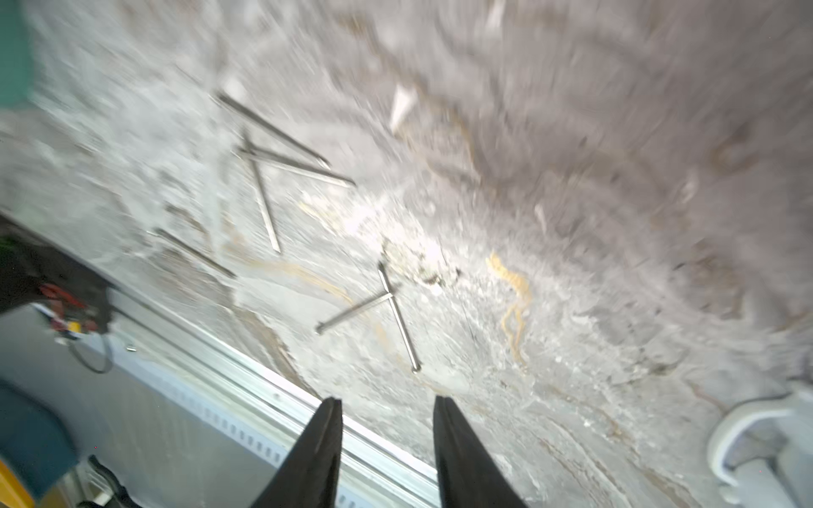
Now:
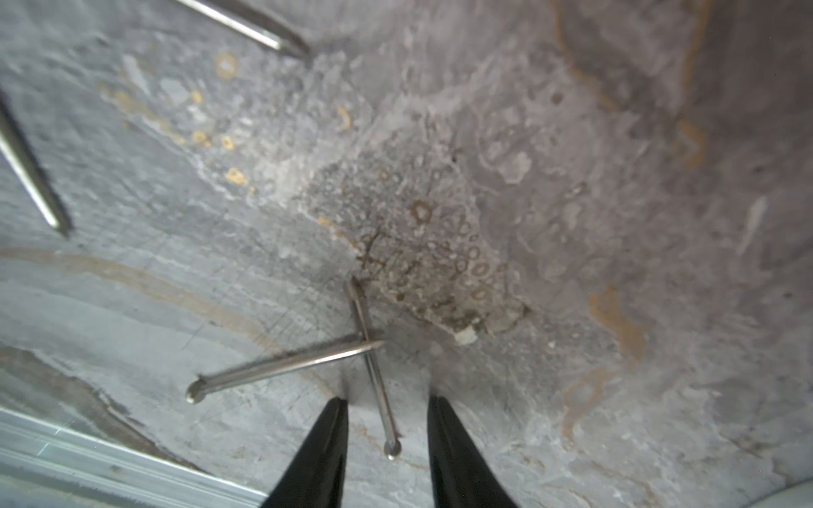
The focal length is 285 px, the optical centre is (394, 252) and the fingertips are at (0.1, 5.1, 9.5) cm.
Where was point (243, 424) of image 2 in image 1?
[339, 356]
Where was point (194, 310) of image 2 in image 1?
[319, 286]
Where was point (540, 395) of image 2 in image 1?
[488, 326]
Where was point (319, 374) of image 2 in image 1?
[372, 318]
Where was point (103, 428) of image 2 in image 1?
[276, 362]
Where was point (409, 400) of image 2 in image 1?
[419, 334]
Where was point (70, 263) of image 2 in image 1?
[278, 267]
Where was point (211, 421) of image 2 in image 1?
[324, 355]
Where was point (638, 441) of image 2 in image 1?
[569, 364]
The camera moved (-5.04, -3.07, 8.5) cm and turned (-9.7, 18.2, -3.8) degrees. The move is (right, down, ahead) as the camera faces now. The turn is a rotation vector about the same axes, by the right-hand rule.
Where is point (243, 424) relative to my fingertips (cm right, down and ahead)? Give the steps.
Same point in image 1: (339, 356)
Lens distortion: small
Without the rotation = (339, 356) rotated by (9.7, -18.2, 3.8) degrees = (234, 306)
Disparity in y = 306 - 424 = -118 px
Pixels from centre = 306 - 252 = 54 px
Depth = (focal length * move down - pixels from centre * move ahead) / disparity = (285 * (-3.07) - 54 * 8.5) / (-118) = (-874.95 - 459) / (-118) = -1333.95 / (-118) = 11.3 cm
Right of the camera: about -6.0 cm
Down from the camera: about 6.4 cm
From the fingertips = (right, down, depth) - fingertips = (-6.0, 6.4, 11.3) - (0.1, 5.1, 9.5) = (-6.1, 1.3, 1.8) cm
Between the fingers? no
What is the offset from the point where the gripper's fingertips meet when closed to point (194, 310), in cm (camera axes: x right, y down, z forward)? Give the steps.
Same point in image 1: (319, 286)
Lens distortion: small
Without the rotation = (319, 286) rotated by (9.7, -18.2, 3.8) degrees = (209, 230)
Disparity in y = 230 - 310 = -80 px
Pixels from centre = 230 - 252 = -22 px
Depth = (focal length * move down - pixels from centre * move ahead) / disparity = (285 * (-3.07) - (-22) * 8.5) / (-80) = (-874.95 - (-187)) / (-80) = -687.95 / (-80) = 8.6 cm
Right of the camera = (x - centre x) * depth / focal length = (194 - 394) * 8.6 / 285 = -6.0 cm
Down from the camera = (y - centre y) * depth / focal length = (310 - 252) * 8.6 / 285 = 1.8 cm
From the fingertips = (right, down, depth) - fingertips = (-6.0, 1.8, 8.6) - (0.1, 5.1, 9.5) = (-6.1, -3.3, -0.9) cm
Between the fingers? no
